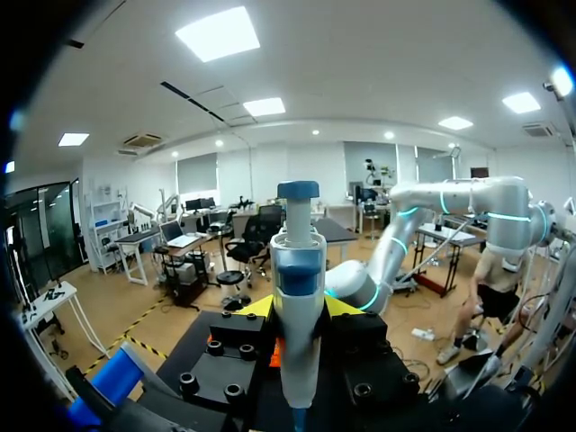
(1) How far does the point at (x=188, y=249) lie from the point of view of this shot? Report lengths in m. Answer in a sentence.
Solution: Its depth is about 1.78 meters.
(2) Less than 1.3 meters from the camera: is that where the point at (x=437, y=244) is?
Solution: no
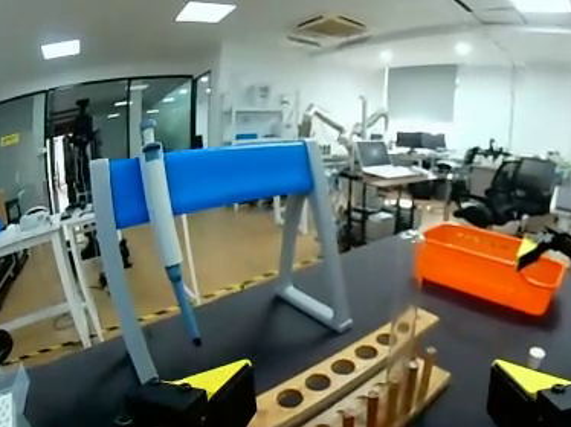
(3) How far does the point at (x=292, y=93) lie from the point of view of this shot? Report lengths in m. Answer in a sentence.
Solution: Its depth is about 5.24 meters.
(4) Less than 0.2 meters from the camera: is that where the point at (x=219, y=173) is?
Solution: no
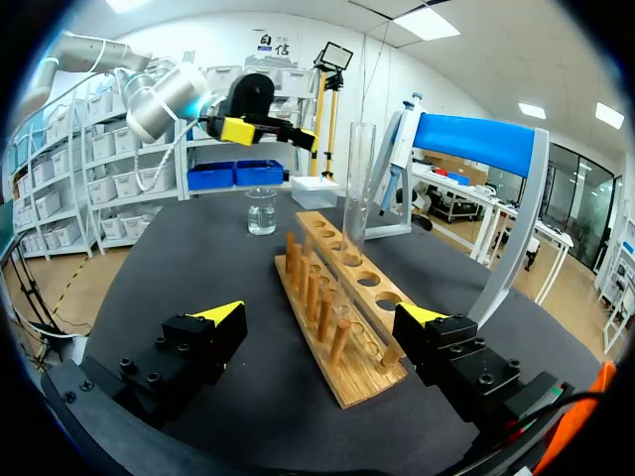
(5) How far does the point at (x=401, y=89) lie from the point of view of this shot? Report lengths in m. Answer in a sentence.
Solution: Its depth is about 2.43 meters.
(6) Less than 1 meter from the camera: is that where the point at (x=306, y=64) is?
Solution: no
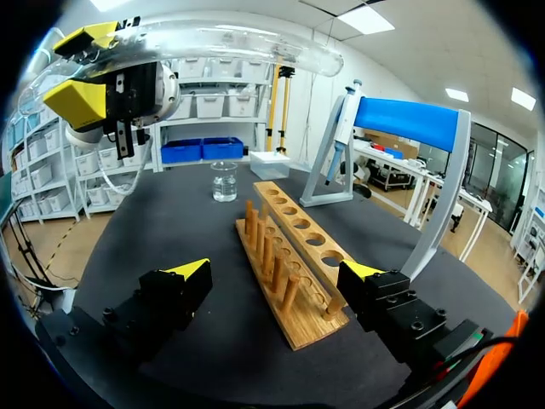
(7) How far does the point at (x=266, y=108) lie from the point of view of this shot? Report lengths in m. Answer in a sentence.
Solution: Its depth is about 2.09 meters.
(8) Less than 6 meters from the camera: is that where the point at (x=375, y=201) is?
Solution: yes
